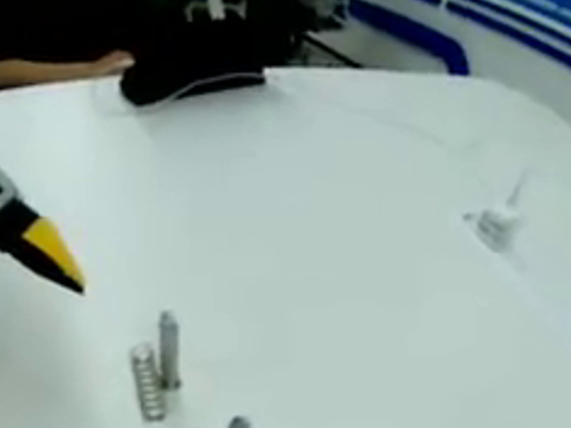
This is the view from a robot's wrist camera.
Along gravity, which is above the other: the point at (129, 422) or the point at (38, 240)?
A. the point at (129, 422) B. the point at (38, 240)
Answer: B
